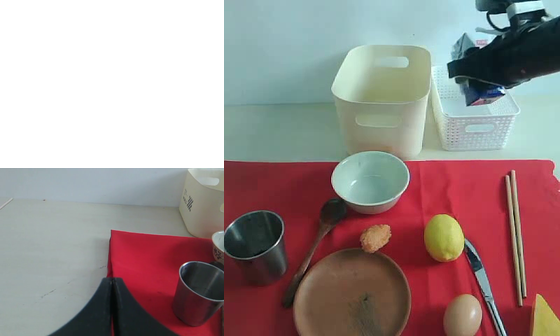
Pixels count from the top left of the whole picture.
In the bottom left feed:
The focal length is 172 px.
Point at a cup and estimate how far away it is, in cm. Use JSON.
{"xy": [197, 294], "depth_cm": 23.1}
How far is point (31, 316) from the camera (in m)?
0.281
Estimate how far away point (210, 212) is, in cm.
44.5
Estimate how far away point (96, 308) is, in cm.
7.8
